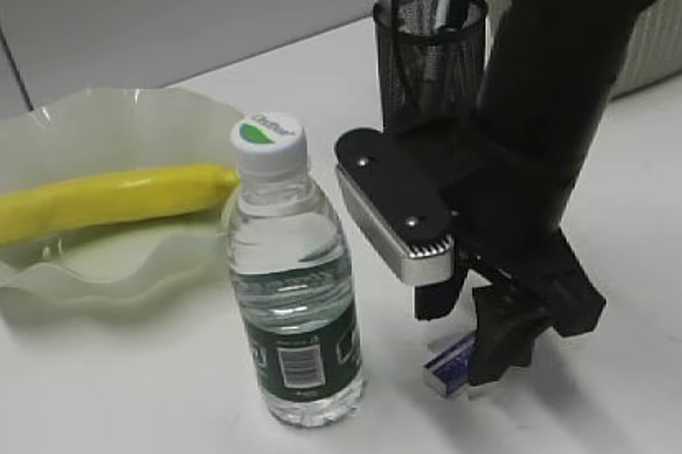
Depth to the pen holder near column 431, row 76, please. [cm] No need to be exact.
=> I'd say 57 centimeters.
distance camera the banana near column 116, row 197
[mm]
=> It's about 543 millimeters away.
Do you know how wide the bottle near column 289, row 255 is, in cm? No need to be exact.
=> Approximately 6 centimeters.
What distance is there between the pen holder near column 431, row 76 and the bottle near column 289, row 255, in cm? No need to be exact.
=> About 26 centimeters apart.
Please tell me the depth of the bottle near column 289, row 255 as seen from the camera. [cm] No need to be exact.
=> Roughly 36 centimeters.
